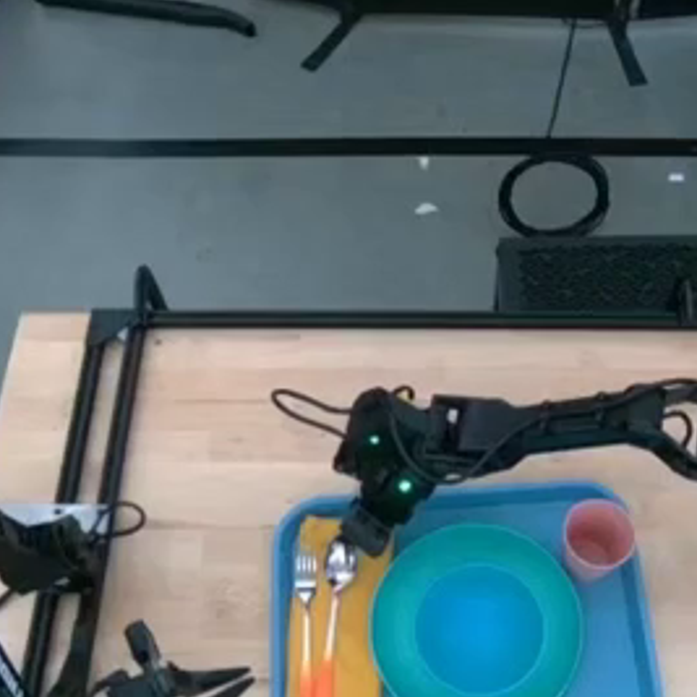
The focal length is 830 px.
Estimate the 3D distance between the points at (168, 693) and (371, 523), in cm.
26.5
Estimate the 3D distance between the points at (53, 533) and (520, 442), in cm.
51.7
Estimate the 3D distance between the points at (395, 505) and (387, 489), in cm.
2.1
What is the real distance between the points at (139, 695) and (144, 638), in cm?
8.0
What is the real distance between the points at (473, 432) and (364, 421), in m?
0.12
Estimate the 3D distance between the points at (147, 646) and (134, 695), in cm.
7.5
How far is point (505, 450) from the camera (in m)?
0.84
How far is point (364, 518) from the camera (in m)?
0.90
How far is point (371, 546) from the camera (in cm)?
89.6
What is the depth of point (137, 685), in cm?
73.7
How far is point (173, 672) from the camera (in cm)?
79.3
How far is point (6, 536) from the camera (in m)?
0.81
